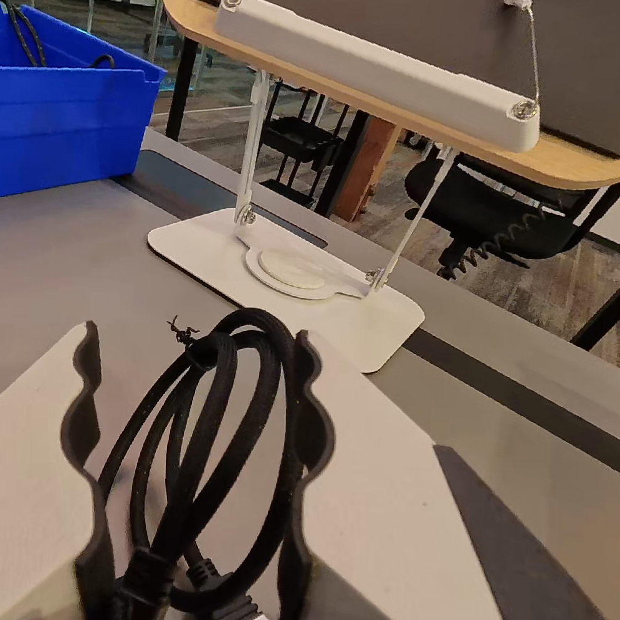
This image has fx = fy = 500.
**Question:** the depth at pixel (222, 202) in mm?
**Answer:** 557 mm

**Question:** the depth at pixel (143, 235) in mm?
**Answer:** 434 mm

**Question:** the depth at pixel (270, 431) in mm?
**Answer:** 293 mm

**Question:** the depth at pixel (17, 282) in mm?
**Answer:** 313 mm

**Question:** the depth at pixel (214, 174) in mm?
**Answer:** 625 mm

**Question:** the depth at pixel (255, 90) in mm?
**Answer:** 393 mm

